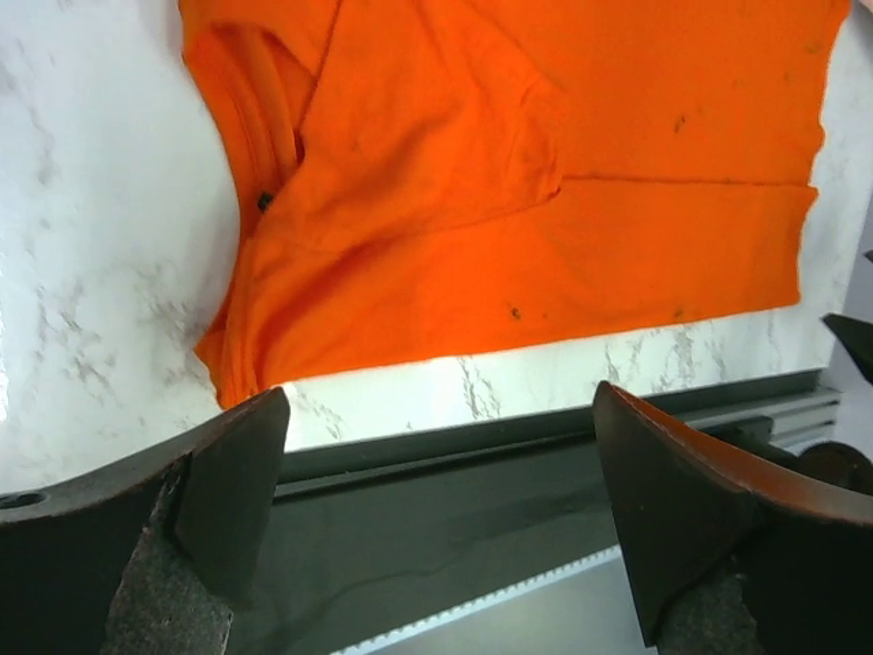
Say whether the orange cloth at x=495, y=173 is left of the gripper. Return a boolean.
false

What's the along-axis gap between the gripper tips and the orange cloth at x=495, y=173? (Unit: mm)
approx. 204 millimetres

